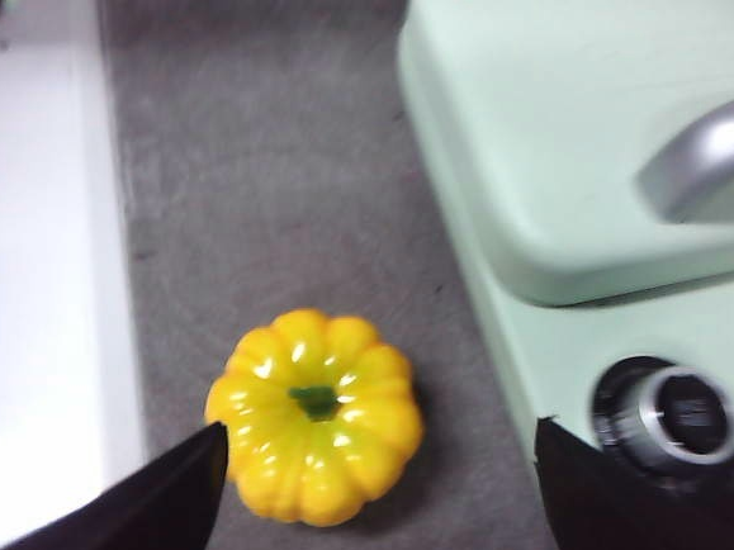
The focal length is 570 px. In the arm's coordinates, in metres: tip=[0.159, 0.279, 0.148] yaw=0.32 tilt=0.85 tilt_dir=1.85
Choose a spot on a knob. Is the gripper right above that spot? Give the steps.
Knob: at (673, 425)
Spot straight below the gripper: (368, 502)
Gap right in the picture ≈ 0.094 m
Gap up in the picture ≈ 0.019 m
Picture right, in the arm's axes = (cos(yaw), sin(yaw)) = (cos(0.32), sin(0.32)) = (0.949, 0.315)
Picture up, in the arm's axes = (-sin(yaw), cos(yaw)) = (-0.315, 0.949)
Move = gap right × picture right + gap up × picture up = 0.094 × (0.949, 0.315) + 0.019 × (-0.315, 0.949) = (0.083, 0.048) m
Goal = tip + move = (0.159, 0.279) + (0.083, 0.048) = (0.242, 0.327) m
Length of the move = √(0.083² + 0.048²) = 0.096 m
Lined up (within 0.02 m)? 0.096 ≥ 0.02, so no
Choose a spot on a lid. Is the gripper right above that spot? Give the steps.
Lid: at (567, 104)
Spot straight below the gripper: (368, 502)
Gap right in the picture ≈ 0.068 m
Gap up in the picture ≈ 0.135 m
Picture right, in the arm's axes = (cos(yaw), sin(yaw)) = (cos(0.32), sin(0.32)) = (0.949, 0.315)
Picture up, in the arm's axes = (-sin(yaw), cos(yaw)) = (-0.315, 0.949)
Move = gap right × picture right + gap up × picture up = 0.068 × (0.949, 0.315) + 0.135 × (-0.315, 0.949) = (0.022, 0.150) m
Goal = tip + move = (0.159, 0.279) + (0.022, 0.150) = (0.181, 0.429) m
Length of the move = √(0.022² + 0.150²) = 0.152 m
Lined up (within 0.02 m)? 0.152 ≥ 0.02, so no
